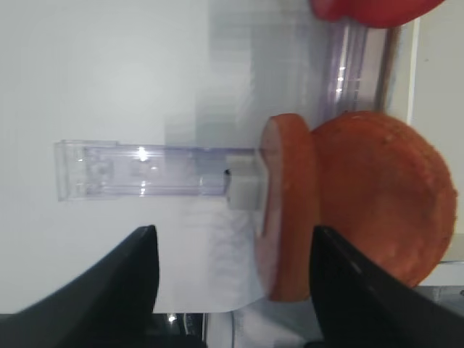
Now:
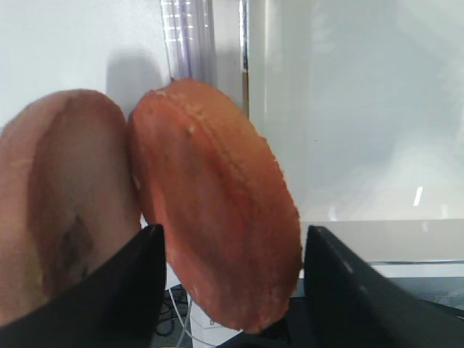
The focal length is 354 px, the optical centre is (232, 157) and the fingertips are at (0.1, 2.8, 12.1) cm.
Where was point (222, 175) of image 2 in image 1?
[414, 165]
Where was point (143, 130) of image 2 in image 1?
[326, 144]
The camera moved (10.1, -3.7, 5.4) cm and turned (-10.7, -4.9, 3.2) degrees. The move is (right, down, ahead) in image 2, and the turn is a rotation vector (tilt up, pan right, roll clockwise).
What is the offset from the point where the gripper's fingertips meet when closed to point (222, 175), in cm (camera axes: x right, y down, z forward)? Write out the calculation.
Same point in image 1: (414, 165)
Lens distortion: small
With the camera's turn undone = (414, 165) rotated by (10.7, 4.9, -3.2) degrees = (456, 85)
Parallax in x = 456 - 222 = 234 px
Pixels from centre = 456 - 232 = 224 px
Depth = (focal length × move right - pixels from centre × move ahead) / parallax = (354 × 10.1 - 224 × 5.4) / 234 = (3575.4 - 1209.6) / 234 = 2365.8 / 234 = 10.1 cm
Right of the camera = (x - centre x) × depth / focal length = (222 - 232) × 10.1 / 354 = -0.3 cm
Down from the camera = (y - centre y) × depth / focal length = (175 - 157) × 10.1 / 354 = 0.5 cm
From the fingertips = (right, down, depth) - fingertips = (-0.3, 0.5, 10.1) - (0.1, 2.8, 12.1) = (-0.4, -2.3, -2.0) cm
Between the fingers? no
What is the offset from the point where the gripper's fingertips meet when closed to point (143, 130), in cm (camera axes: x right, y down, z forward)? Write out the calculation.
Same point in image 1: (326, 144)
Lens distortion: small
With the camera's turn undone = (326, 144) rotated by (10.7, 4.9, -3.2) degrees = (359, 69)
Parallax in x = 359 - 143 = 216 px
Pixels from centre = 359 - 232 = 127 px
Depth = (focal length × move right - pixels from centre × move ahead) / parallax = (354 × 10.1 - 127 × 5.4) / 216 = (3575.4 - 685.8) / 216 = 2889.6 / 216 = 13.4 cm
Right of the camera = (x - centre x) × depth / focal length = (143 - 232) × 13.4 / 354 = -3.4 cm
Down from the camera = (y - centre y) × depth / focal length = (130 - 157) × 13.4 / 354 = -1.0 cm
From the fingertips = (right, down, depth) - fingertips = (-3.4, -1.0, 13.4) - (0.1, 2.8, 12.1) = (-3.5, -3.8, 1.3) cm
Between the fingers? no
